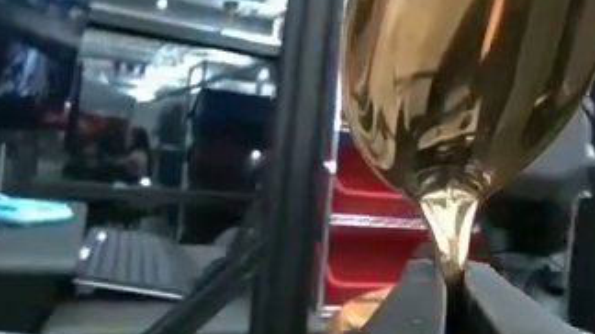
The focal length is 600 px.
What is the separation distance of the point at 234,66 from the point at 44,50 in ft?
8.587

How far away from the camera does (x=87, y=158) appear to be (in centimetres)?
350.4

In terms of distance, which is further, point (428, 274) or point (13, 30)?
point (13, 30)

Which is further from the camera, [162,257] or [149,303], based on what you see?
[162,257]

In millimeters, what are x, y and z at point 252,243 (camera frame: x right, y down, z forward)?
(-30, 54, 426)

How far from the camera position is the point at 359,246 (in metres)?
2.152

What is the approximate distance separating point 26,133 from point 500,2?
99.4 cm

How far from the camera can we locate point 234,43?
11.656ft

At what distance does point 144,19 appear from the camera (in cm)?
347.8

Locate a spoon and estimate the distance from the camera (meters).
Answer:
(483, 30), 0.098 meters

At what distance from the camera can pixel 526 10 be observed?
9.7 centimetres

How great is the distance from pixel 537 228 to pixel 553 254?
0.84 inches

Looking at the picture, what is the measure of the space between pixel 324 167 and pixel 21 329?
0.490 meters

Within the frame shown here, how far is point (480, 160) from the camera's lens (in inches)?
4.03

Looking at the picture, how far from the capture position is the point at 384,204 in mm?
2153

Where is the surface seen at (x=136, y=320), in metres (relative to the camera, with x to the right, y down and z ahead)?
(-0.204, 0.199, 0.796)

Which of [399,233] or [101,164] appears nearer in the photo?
[399,233]

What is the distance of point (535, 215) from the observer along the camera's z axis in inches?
13.30
